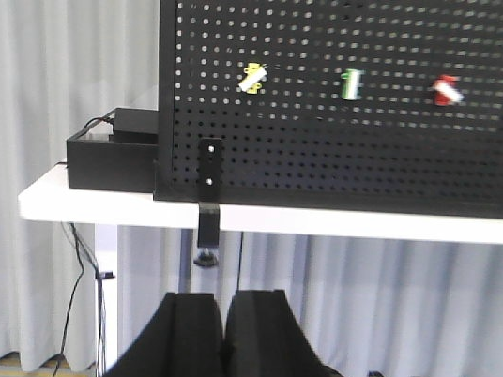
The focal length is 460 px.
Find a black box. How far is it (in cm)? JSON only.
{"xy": [106, 161], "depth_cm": 66.1}
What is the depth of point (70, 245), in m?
1.383
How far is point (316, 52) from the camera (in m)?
0.595
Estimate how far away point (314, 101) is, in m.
0.613
